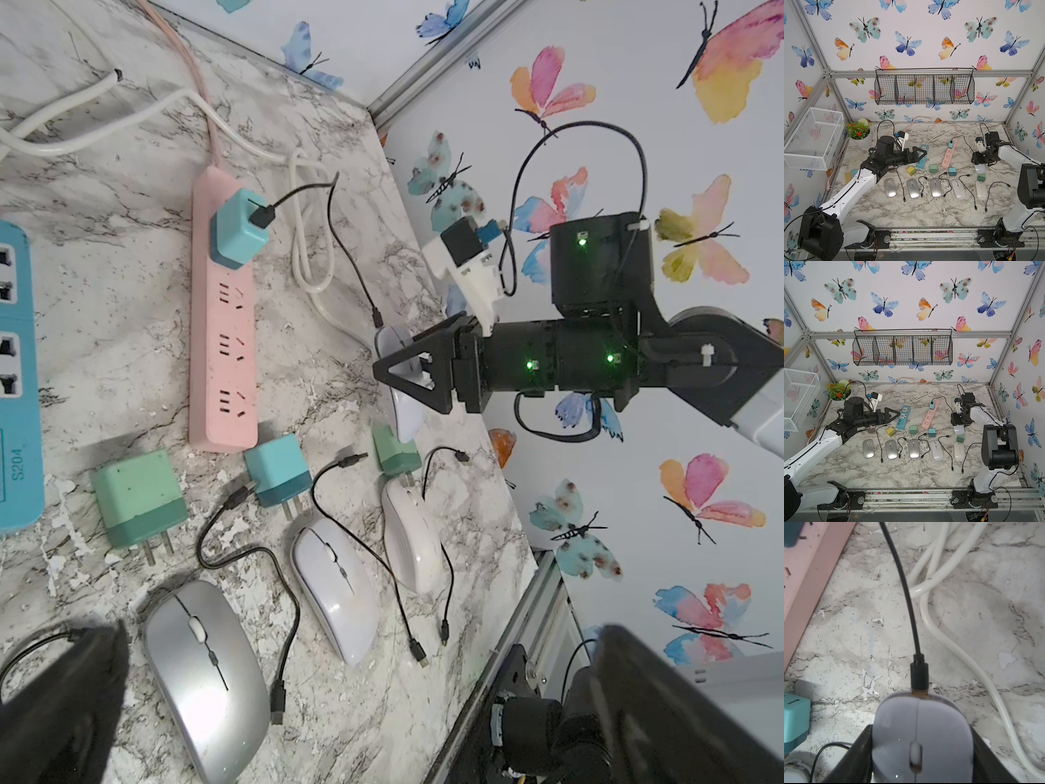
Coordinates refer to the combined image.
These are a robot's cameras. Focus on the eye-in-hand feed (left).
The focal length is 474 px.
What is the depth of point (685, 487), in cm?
64.7
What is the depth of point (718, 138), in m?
0.57
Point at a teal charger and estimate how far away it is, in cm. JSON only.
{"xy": [241, 238], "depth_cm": 35.2}
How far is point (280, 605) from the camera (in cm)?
35.9
